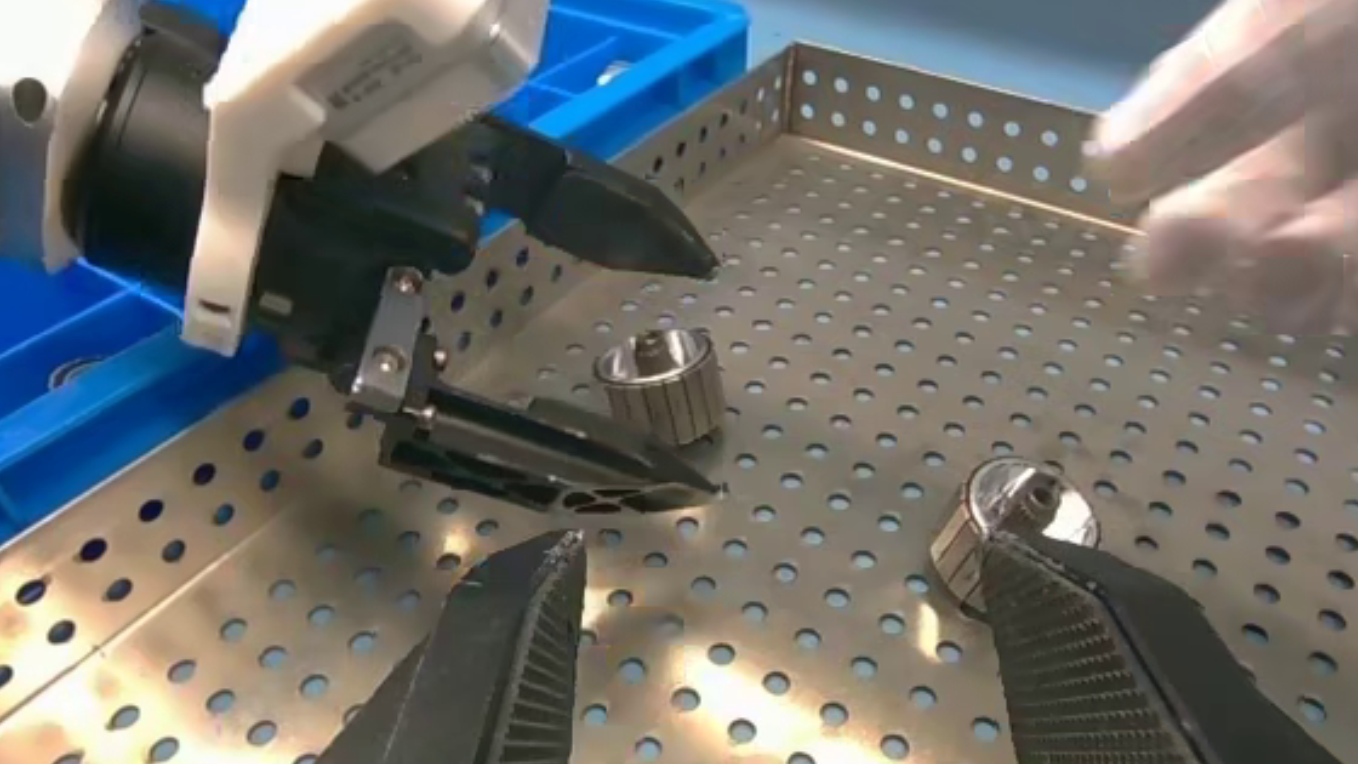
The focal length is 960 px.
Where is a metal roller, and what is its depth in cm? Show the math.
Pixel: (660, 377)
Edge pixels: (642, 333), (693, 442)
Span in the image = sqrt((693 - 642)**2 + (442 - 333)**2) = 120 px
Real span ~ 3.7 cm
Depth = focal length * real span / span in the image = 960 * 3.7 / 120 = 29.6 cm
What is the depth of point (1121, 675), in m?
0.073
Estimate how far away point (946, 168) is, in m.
0.417
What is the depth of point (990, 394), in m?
0.320
